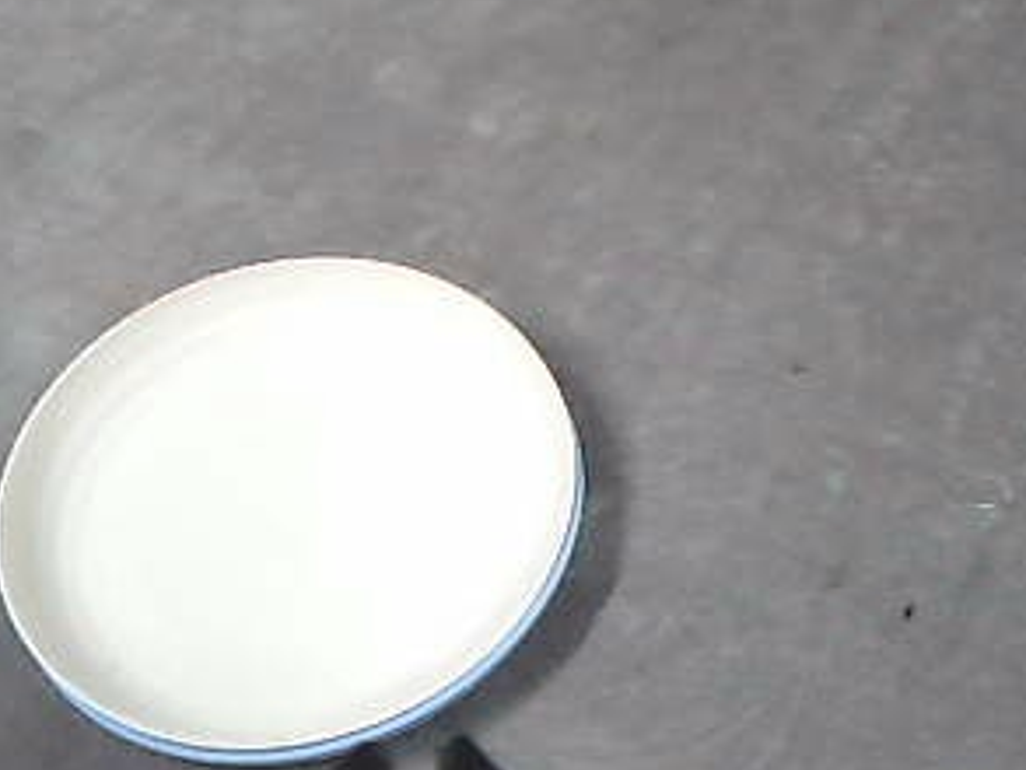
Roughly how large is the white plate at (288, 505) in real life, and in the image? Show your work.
Physical span ≈ 20.1 cm
Opposite edges: (8, 612), (567, 406)
Span in the image = sqrt((567 - 8)^2 + (612 - 406)^2) = 596 px
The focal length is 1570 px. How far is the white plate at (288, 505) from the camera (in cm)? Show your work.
Distance = focal length * physical span / span in the image = 1570 * 20.1 / 596 = 52.9 cm
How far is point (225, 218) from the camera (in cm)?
67.8
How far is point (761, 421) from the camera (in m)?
0.551
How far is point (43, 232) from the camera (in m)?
0.694
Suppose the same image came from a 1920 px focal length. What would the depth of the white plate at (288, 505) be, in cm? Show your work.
Distance = focal length * physical span / span in the image = 1920 * 20.1 / 596 = 64.8 cm
